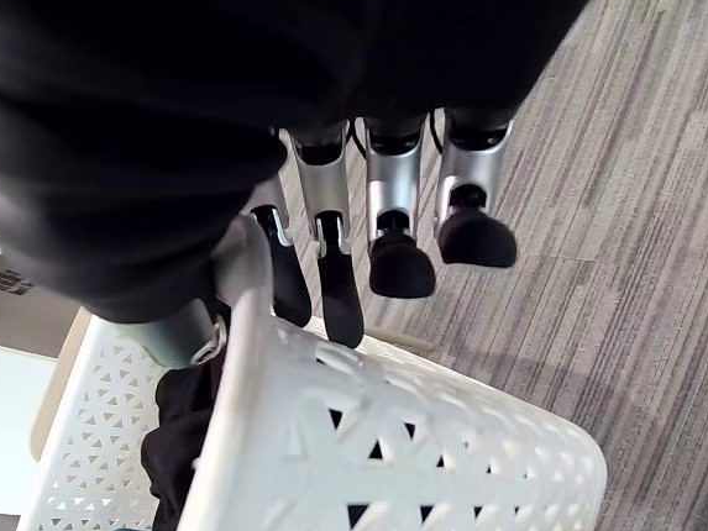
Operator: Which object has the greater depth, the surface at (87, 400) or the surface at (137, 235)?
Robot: the surface at (87, 400)
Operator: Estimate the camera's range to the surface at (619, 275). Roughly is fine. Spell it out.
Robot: fifty-four centimetres
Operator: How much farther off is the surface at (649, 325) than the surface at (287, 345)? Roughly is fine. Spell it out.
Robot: forty-one centimetres
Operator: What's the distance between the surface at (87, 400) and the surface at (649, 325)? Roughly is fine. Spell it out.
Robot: fifty-eight centimetres
